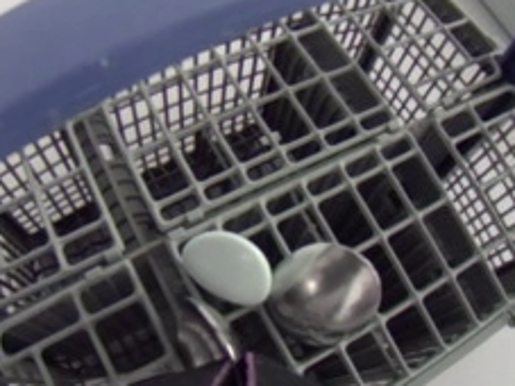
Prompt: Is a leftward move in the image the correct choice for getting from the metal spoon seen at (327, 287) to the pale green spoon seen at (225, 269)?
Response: Yes

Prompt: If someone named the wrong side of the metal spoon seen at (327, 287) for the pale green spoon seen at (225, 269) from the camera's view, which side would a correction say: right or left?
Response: Left

